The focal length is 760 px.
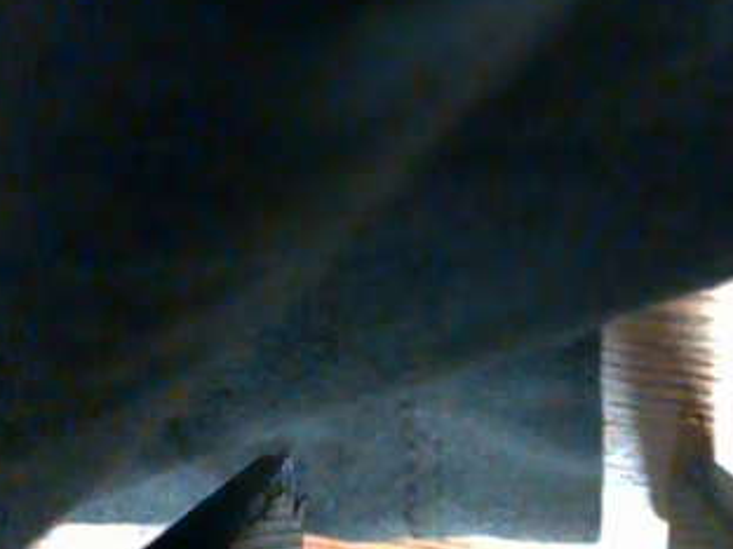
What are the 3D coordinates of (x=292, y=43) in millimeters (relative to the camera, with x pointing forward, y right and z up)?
(71, -7, 21)

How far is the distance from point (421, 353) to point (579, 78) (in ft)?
0.12

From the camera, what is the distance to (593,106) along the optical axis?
0.223 ft

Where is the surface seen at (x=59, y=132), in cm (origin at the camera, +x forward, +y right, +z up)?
(8.2, -3.1, 1.5)

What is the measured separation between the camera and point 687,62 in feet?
0.21

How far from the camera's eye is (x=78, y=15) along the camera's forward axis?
0.243 feet

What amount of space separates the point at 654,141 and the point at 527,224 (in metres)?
0.01

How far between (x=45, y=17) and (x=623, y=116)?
5.5cm

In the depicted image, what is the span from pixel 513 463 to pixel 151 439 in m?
0.05

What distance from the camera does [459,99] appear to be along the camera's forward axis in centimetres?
7.0

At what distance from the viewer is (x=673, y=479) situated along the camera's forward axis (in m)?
0.09

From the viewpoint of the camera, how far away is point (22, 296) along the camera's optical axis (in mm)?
95

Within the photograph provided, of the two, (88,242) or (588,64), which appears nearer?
(588,64)

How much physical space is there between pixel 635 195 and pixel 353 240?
0.03 m

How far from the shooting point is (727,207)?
0.07 meters

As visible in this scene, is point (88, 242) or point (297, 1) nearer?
point (297, 1)

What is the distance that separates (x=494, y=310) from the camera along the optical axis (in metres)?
0.08

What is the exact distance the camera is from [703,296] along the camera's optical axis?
0.248 feet

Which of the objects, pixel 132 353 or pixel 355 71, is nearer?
pixel 355 71

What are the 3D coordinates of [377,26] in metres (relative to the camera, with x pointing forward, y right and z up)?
(0.068, 0.001, 0.022)

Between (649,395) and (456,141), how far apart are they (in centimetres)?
3.7
